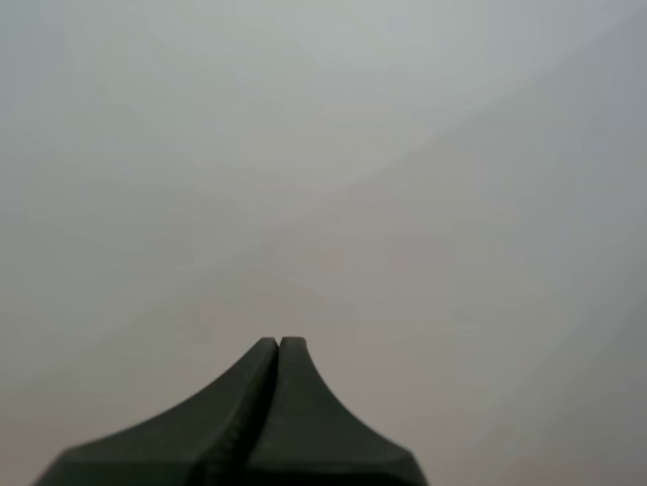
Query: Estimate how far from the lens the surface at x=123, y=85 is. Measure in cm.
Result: 29.6 centimeters
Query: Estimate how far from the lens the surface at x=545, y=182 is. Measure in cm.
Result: 32.8 centimeters
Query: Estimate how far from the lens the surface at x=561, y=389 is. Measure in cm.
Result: 37.8 centimeters
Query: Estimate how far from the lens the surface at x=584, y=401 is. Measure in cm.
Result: 38.2 centimeters
